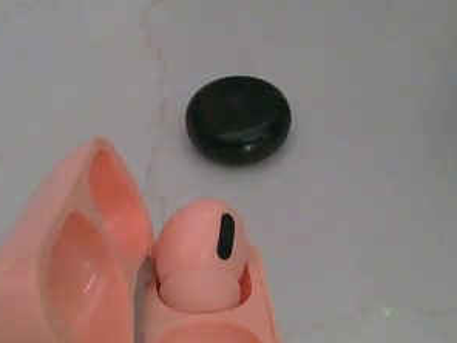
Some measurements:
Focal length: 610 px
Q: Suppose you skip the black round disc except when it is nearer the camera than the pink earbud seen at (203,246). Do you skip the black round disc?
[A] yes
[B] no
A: A
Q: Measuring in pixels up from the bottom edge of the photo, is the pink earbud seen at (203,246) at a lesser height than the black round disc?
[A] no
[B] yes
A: B
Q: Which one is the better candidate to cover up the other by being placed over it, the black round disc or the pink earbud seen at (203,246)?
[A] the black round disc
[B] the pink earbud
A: A
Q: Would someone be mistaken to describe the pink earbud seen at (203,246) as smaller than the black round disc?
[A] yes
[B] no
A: B
